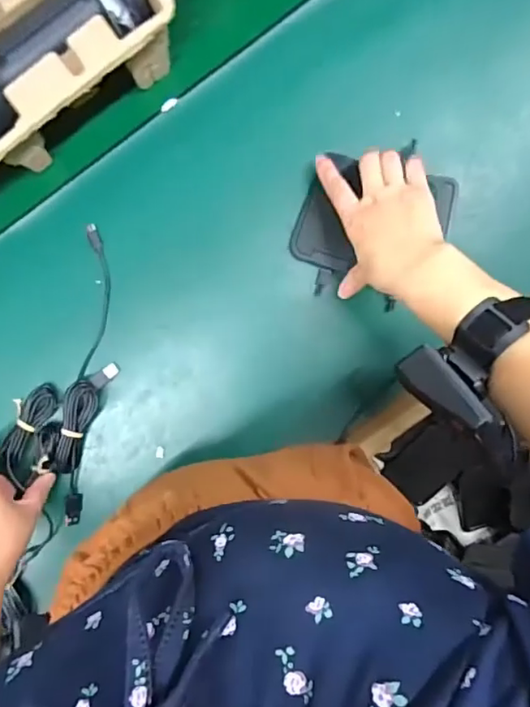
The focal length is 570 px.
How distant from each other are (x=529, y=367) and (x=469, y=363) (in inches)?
1.74

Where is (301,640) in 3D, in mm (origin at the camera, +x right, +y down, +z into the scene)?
(13, 100, 192)

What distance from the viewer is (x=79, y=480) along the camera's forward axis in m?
0.547

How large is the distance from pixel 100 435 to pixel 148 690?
0.385m

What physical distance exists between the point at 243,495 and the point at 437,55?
17.56 inches

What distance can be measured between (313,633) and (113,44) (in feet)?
1.431

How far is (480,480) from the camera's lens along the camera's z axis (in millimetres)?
735

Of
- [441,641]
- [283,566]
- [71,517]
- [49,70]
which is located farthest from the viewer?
[71,517]

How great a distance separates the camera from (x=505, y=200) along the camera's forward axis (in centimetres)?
57.8

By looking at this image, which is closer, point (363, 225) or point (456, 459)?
point (363, 225)

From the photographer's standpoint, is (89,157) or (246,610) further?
(89,157)

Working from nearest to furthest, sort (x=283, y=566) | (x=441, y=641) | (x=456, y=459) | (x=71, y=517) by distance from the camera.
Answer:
(x=441, y=641)
(x=283, y=566)
(x=71, y=517)
(x=456, y=459)

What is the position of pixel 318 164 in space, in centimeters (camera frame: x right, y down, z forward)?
(4.7, -16.5, 52.7)

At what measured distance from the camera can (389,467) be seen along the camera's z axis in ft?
2.434

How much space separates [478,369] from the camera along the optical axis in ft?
1.303

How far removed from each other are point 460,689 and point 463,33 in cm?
57.0

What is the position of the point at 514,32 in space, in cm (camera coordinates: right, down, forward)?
(22.6, -29.0, 56.0)

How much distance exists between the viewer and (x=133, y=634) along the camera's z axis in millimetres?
199

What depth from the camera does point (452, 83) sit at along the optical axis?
0.564 meters

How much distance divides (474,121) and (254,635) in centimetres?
52.5

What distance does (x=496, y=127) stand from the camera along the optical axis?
0.567 m

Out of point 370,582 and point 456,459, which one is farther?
point 456,459

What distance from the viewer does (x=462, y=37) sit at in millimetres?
562
